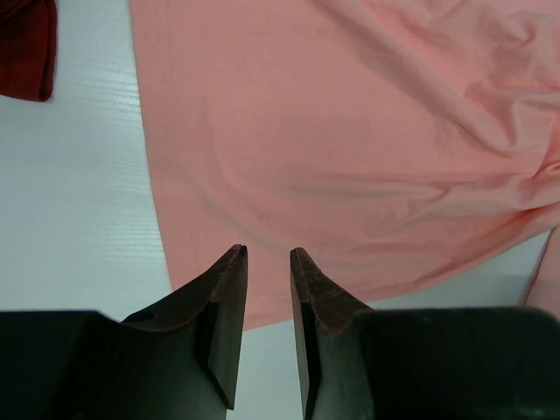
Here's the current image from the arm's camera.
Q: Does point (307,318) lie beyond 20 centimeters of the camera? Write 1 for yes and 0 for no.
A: 0
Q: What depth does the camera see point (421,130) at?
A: Roughly 25.9 centimeters.
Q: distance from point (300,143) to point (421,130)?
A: Roughly 9.3 centimeters.
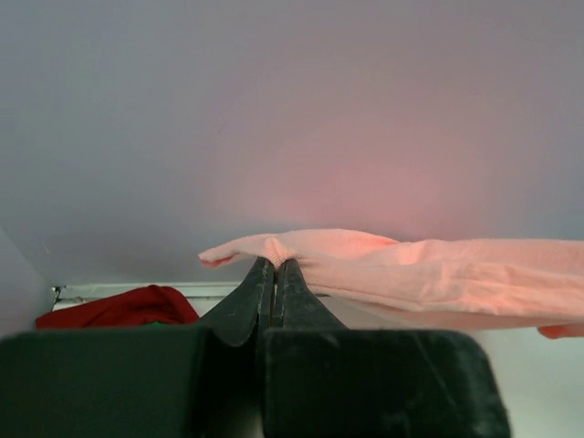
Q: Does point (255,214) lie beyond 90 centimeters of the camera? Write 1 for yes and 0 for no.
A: 0
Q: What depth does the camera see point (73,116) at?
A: Roughly 41.3 centimeters.
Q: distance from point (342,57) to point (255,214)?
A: Roughly 27.3 centimeters.
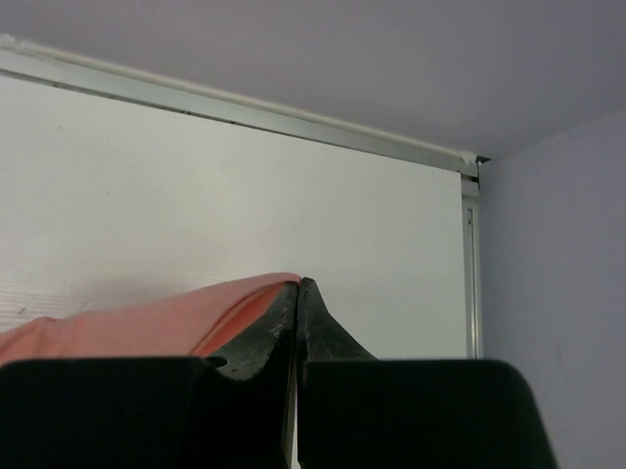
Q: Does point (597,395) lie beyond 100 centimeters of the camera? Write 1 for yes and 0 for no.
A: 0
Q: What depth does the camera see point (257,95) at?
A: Roughly 39.9 centimeters.
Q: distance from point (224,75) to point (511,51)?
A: Roughly 25.4 centimeters.
